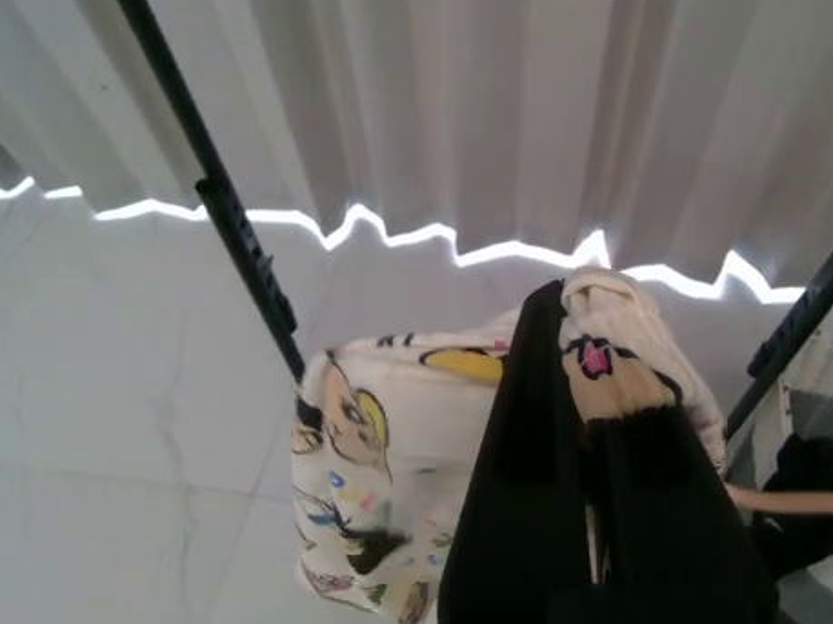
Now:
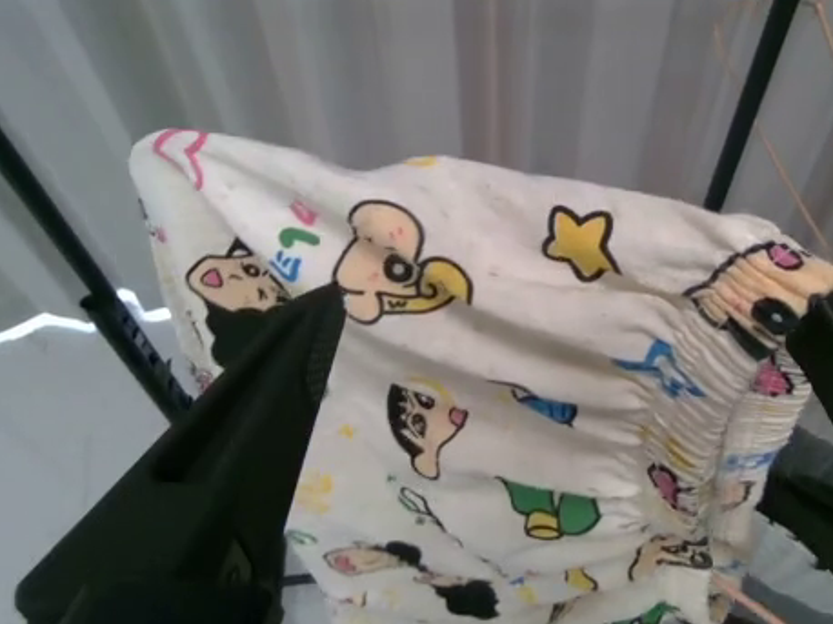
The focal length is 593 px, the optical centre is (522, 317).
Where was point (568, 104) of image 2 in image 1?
[720, 53]
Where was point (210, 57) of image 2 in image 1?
out of view
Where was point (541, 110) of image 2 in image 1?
[688, 55]
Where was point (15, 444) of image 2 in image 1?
[112, 319]
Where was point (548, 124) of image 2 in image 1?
[692, 73]
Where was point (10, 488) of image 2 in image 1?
[104, 359]
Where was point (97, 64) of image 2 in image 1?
out of view
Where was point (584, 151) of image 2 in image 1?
[725, 109]
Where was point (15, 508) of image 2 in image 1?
[107, 378]
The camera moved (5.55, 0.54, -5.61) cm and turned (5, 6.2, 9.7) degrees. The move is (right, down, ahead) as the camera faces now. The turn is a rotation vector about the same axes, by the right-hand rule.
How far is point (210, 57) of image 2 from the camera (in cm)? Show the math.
In image 1: out of view, so can't triangulate
Estimated depth ≈ 85.3 cm
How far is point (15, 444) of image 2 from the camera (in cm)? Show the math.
In image 1: (112, 319)
Lens distortion: too large to triangulate
Estimated depth ≈ 127.1 cm
